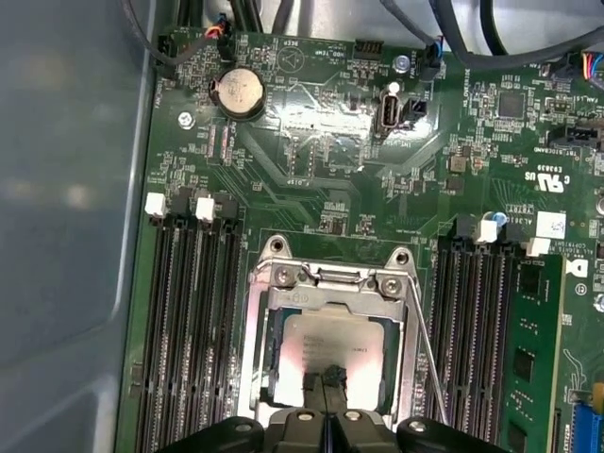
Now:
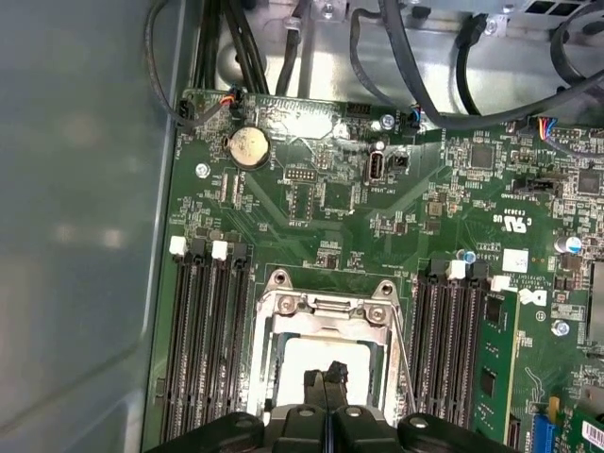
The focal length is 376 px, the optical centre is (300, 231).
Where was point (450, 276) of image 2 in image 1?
[479, 240]
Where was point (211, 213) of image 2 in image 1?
[197, 170]
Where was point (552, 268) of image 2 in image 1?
[594, 234]
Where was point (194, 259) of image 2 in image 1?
[176, 220]
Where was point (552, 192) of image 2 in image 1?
[594, 144]
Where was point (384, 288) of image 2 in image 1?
[399, 257]
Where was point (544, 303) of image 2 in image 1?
[584, 274]
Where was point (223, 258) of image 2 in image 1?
[209, 219]
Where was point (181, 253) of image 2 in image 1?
[160, 213]
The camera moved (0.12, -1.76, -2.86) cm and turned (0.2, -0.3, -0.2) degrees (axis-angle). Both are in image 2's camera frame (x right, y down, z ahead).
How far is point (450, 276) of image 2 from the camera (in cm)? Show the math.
In image 1: (479, 240)
Lens distortion: small
Without the rotation = (479, 240) rotated by (-0.2, 0.3, 0.2) degrees = (481, 242)
Shift in y = 242 - 276 = -34 px
Pixels from centre = 242 - 231 = 11 px
Depth = (focal length × move down - pixels from centre × move ahead) / shift = (376 × (-1.76) - 11 × (-2.86)) / (-34) = (-661.76 - (-31.46)) / (-34) = -630.3 / (-34) = 18.5 cm
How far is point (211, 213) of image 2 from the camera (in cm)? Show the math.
In image 1: (197, 170)
Lens distortion: small
Without the rotation = (197, 170) rotated by (-0.2, 0.3, 0.2) degrees = (199, 171)
Shift in y = 171 - 213 = -42 px
Pixels from centre = 171 - 231 = -60 px
Depth = (focal length × move down - pixels from centre × move ahead) / shift = (376 × (-1.76) - (-60) × (-2.86)) / (-42) = (-661.76 - 171.6) / (-42) = -833.36 / (-42) = 19.8 cm
